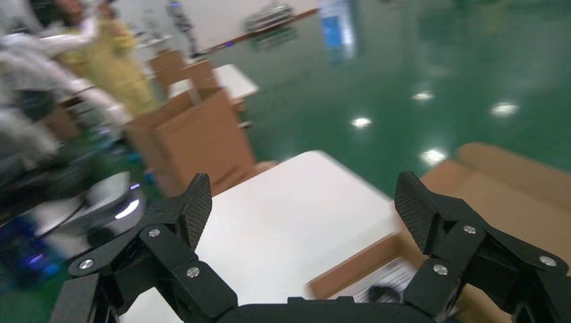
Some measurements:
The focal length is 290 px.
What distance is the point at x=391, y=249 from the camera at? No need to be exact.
48 centimetres
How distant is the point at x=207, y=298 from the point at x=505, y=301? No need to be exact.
9 centimetres
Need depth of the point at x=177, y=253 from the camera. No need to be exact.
9 centimetres
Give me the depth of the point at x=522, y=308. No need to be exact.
9 centimetres
